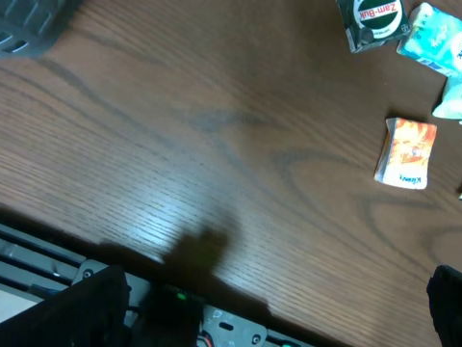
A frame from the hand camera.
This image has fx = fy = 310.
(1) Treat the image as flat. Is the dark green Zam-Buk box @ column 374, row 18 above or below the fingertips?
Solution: above
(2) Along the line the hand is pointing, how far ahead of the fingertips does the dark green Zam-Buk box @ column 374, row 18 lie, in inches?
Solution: 11.7 inches
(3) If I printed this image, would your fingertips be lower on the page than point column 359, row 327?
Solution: no
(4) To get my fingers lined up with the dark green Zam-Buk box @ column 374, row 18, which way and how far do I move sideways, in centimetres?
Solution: right by 10.5 centimetres
